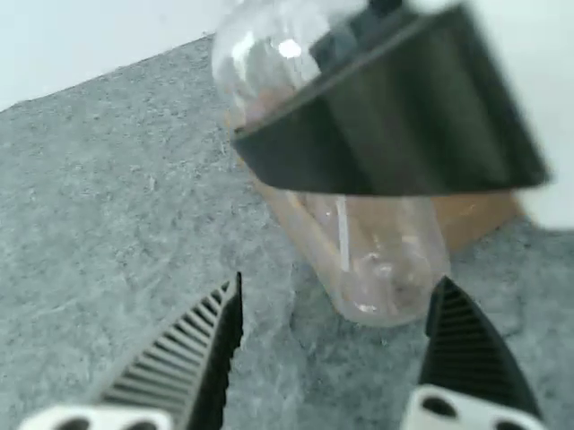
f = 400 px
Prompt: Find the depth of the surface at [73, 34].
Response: 420 millimeters or so.

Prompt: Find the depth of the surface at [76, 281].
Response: 259 millimeters or so.

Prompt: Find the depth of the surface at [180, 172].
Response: 295 millimeters or so.

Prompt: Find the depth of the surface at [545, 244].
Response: 220 millimeters or so.

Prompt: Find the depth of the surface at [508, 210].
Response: 231 millimeters or so.

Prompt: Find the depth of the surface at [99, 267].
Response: 262 millimeters or so.

